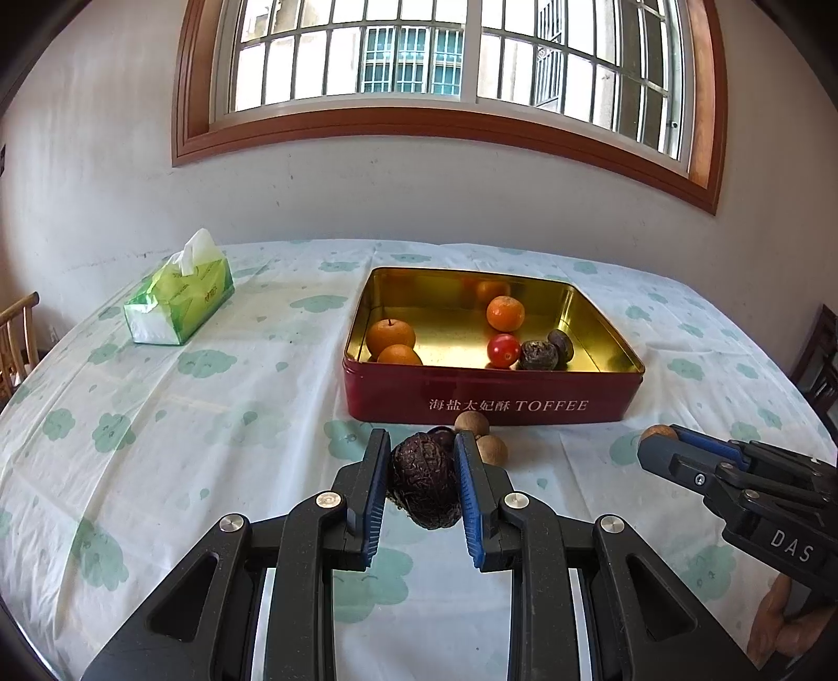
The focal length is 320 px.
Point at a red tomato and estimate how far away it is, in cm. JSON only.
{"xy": [504, 348], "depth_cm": 27.2}
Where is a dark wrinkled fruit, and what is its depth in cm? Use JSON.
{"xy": [420, 474], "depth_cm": 10.3}
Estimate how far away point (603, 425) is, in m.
0.230
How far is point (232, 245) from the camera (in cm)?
55.2
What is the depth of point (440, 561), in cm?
14.5
